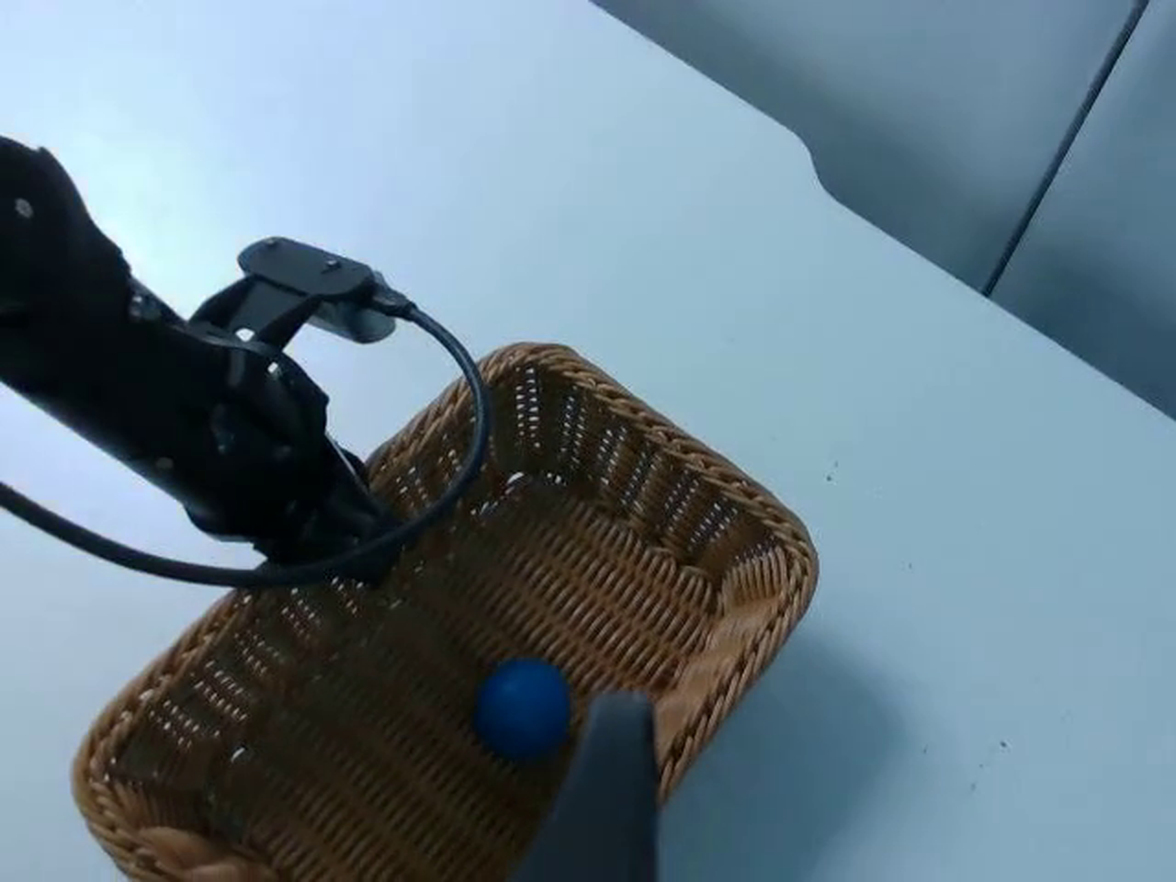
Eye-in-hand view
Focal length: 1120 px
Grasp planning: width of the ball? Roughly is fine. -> 4 cm
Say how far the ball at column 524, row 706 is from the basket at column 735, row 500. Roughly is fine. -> 14 cm
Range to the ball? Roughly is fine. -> 49 cm
